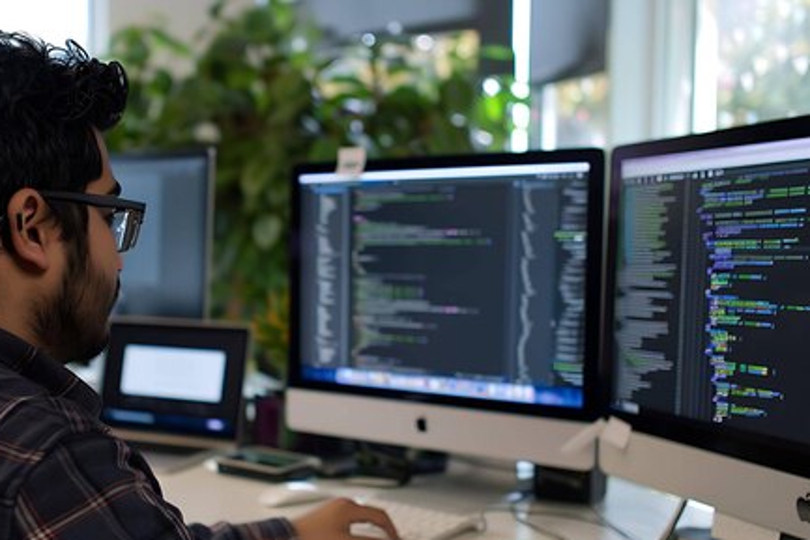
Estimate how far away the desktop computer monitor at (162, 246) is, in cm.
208.4
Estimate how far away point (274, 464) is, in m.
1.801
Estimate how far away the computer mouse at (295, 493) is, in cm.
163.1
